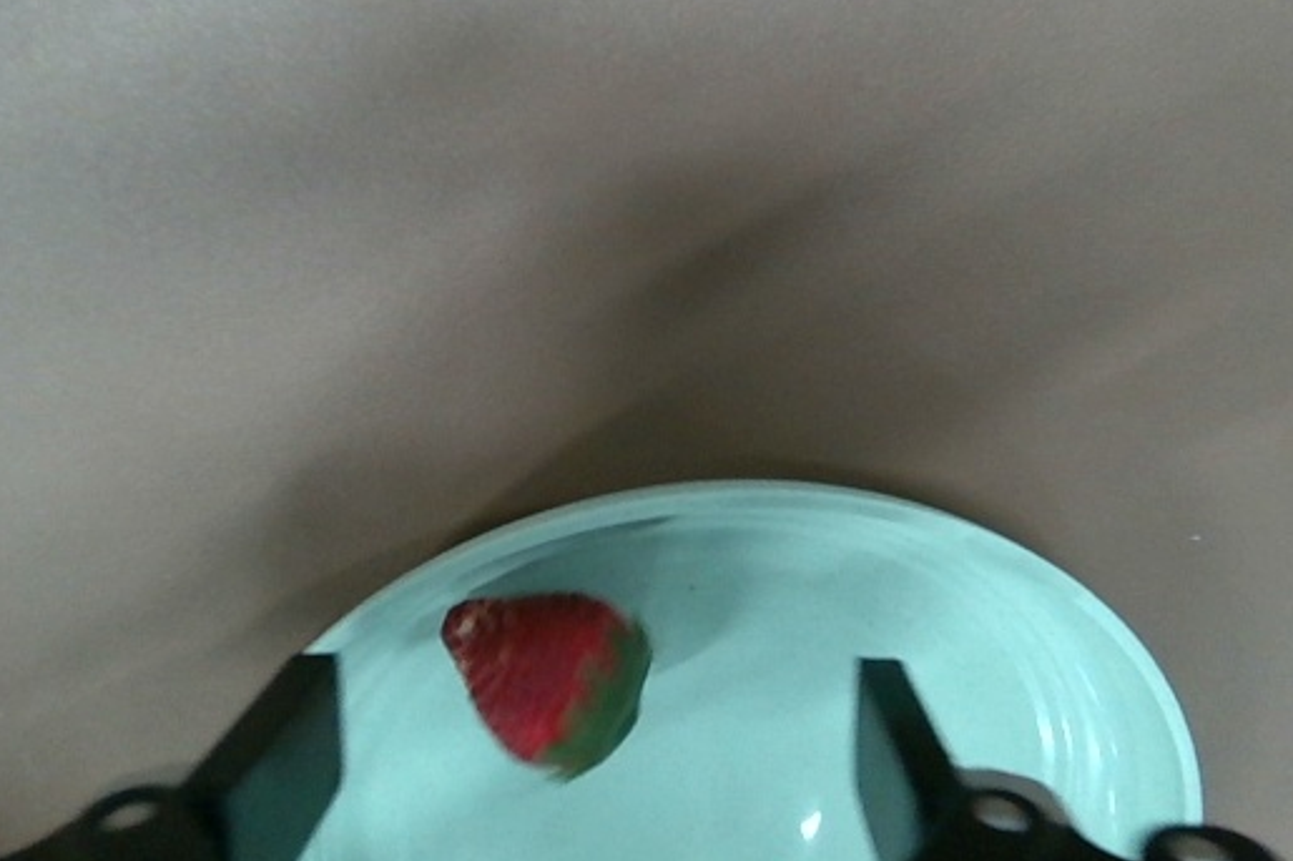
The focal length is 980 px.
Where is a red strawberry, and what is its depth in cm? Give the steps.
Location: (548, 661)
Edges: (477, 710), (641, 628)
Span in pixels = √((641 - 477)² + (710 - 628)²) = 183 px
Physical span ≈ 3.2 cm
Depth = focal length · physical span / span in pixels = 980 · 3.2 / 183 = 17.1 cm
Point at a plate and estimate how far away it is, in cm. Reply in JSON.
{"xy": [761, 583], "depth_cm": 18.1}
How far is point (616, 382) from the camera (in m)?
0.17
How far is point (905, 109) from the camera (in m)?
0.16
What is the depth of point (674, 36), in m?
0.15
